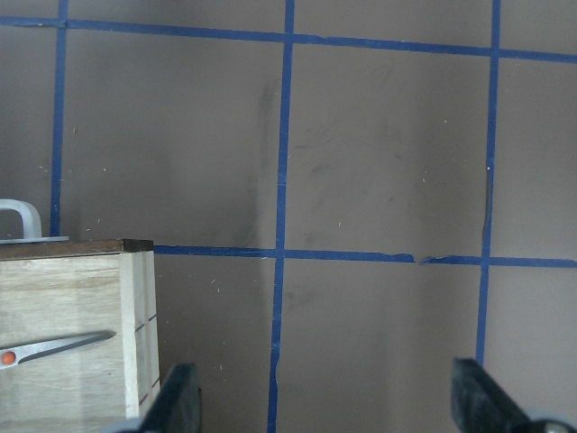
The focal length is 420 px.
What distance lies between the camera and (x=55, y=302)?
0.338 meters

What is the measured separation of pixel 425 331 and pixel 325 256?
0.476ft

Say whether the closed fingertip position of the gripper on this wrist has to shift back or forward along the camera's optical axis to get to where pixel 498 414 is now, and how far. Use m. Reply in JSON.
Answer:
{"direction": "back", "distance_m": 0.048}

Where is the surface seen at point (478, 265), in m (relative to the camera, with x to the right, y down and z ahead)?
(0.216, 0.055, 0.480)

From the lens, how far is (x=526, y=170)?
47.9 cm

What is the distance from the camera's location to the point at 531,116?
476mm

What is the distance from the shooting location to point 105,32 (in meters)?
0.442

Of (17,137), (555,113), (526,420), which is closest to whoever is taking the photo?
(526,420)

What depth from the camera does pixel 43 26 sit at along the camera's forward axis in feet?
1.436

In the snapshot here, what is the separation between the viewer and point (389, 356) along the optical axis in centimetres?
47.8

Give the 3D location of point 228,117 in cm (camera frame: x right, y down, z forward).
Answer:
(-6.6, -10.9, 45.4)

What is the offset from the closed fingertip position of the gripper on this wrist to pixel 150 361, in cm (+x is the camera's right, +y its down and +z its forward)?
(-12.0, 5.3, 16.3)

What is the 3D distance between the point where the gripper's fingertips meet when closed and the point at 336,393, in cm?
34.8

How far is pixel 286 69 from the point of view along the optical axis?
45.6 cm

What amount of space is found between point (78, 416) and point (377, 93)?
0.419m

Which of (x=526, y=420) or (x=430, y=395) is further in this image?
(x=430, y=395)

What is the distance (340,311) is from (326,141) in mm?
191

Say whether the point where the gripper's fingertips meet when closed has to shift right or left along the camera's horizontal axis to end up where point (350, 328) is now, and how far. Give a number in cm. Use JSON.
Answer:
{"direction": "right", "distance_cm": 5.6}

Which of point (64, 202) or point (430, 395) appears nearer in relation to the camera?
point (64, 202)

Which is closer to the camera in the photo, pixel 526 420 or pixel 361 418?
pixel 526 420

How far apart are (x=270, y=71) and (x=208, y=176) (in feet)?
0.432

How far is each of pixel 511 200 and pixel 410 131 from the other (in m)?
0.142

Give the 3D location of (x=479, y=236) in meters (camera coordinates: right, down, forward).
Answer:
(0.217, 0.021, 0.479)

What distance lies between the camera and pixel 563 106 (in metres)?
0.478

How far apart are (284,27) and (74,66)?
22.7cm

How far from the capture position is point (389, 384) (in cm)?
47.9

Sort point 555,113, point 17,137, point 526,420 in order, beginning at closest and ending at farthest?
point 526,420
point 17,137
point 555,113
